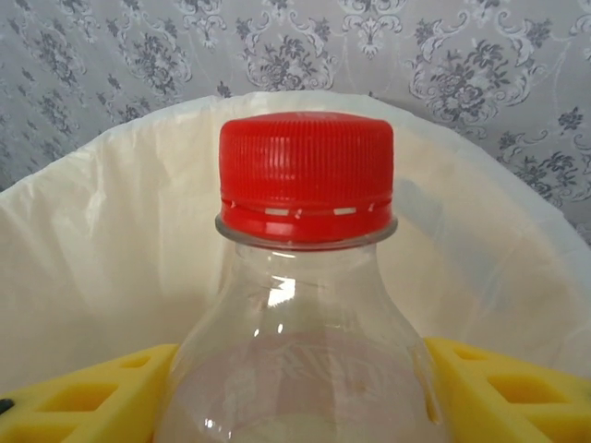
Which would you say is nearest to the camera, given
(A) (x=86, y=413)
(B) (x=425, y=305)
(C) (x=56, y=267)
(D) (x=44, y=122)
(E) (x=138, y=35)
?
(A) (x=86, y=413)

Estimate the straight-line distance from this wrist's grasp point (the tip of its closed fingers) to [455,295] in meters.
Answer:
0.091

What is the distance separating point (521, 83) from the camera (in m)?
0.200

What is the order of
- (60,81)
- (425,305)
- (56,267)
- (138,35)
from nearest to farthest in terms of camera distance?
(425,305) < (56,267) < (138,35) < (60,81)

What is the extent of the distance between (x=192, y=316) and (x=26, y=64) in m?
0.294

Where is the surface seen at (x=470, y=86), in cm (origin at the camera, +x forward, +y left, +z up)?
(21.2, -10.3, 8.0)

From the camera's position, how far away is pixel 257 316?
0.074m

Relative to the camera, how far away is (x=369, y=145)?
67mm

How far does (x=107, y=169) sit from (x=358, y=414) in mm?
206

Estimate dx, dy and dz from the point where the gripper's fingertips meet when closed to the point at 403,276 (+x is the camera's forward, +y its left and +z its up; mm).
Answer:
(105, -57, 5)

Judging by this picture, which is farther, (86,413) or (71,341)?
(71,341)

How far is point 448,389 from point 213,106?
0.185m

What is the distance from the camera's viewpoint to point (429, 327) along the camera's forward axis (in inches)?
7.17

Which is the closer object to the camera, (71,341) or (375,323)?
(375,323)

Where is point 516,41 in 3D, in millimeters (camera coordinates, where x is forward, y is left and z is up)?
(187, -115, 95)

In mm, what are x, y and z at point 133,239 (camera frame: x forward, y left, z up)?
(247, 112, -12)

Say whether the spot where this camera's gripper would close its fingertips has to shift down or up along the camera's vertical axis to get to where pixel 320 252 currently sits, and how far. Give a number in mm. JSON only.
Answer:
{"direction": "up", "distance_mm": 29}

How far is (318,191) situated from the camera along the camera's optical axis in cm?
6.5

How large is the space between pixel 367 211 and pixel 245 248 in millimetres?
27

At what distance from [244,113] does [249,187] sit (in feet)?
0.490

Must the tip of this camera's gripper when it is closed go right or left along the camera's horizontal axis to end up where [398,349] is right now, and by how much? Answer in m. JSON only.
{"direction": "right", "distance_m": 0.020}

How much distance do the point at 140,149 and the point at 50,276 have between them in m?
0.094

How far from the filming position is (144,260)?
26.0cm

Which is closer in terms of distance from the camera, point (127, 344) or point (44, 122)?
point (127, 344)

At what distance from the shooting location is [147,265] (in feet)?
0.862

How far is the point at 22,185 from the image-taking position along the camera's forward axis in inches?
7.49

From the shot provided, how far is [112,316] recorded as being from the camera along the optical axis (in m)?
0.258
